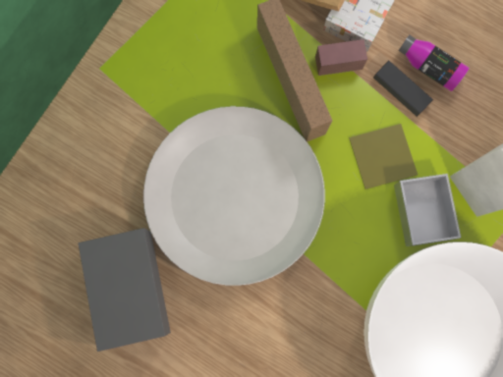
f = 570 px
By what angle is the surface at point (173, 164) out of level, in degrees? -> About 30°
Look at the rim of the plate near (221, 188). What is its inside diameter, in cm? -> About 26.9 cm
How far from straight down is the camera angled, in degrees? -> About 9°
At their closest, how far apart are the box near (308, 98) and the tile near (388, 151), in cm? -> About 3.7 cm
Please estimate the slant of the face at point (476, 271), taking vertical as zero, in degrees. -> About 14°
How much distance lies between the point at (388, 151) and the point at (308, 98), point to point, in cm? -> About 16.4 cm
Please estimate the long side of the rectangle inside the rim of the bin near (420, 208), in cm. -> About 9.1 cm
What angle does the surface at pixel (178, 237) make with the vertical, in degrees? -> About 61°
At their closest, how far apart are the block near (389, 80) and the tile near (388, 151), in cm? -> About 2.6 cm
